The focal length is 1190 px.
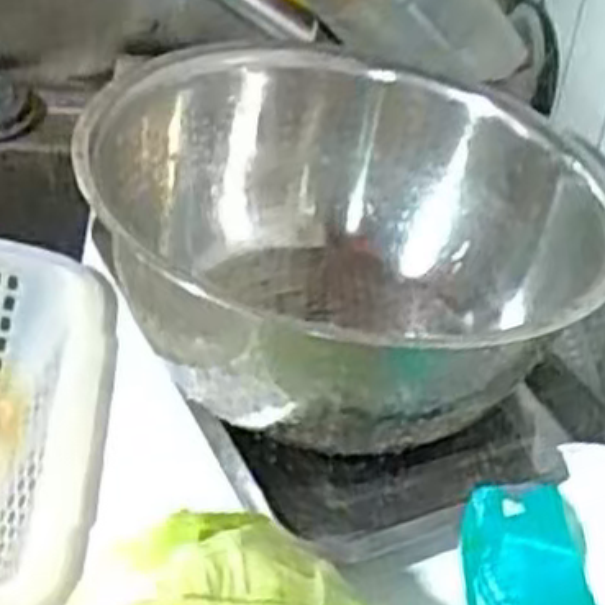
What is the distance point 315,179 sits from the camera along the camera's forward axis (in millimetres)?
702

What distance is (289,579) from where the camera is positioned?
18.04 inches

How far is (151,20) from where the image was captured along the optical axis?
3.018 feet

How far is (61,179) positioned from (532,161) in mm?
400

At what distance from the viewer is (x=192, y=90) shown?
2.230 feet

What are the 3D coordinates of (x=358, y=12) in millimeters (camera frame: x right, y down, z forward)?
(35, -182, 766)

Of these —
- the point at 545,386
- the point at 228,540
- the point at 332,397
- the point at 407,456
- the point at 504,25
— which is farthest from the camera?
the point at 504,25

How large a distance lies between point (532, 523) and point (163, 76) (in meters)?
0.33

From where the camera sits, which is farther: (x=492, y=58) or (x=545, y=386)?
(x=492, y=58)

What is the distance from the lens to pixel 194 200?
27.45 inches

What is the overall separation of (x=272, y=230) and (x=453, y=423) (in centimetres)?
18.5

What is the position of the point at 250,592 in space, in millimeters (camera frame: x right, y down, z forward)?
(-20, 109, 441)

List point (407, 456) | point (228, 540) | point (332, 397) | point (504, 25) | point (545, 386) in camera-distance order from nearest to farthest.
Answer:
1. point (228, 540)
2. point (332, 397)
3. point (407, 456)
4. point (545, 386)
5. point (504, 25)

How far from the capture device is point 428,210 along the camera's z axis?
0.71 metres

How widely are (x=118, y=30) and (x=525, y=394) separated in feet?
1.52

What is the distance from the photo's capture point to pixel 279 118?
0.70 meters

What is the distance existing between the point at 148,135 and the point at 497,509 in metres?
0.29

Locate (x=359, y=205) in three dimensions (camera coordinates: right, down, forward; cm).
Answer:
(3.4, -5.6, 70.5)

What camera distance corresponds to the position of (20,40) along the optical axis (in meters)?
0.94

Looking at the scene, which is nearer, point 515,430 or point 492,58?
point 515,430

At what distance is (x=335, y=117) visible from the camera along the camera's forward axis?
68.9cm

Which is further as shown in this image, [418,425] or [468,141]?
[468,141]

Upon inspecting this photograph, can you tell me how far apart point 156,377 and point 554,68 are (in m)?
0.32
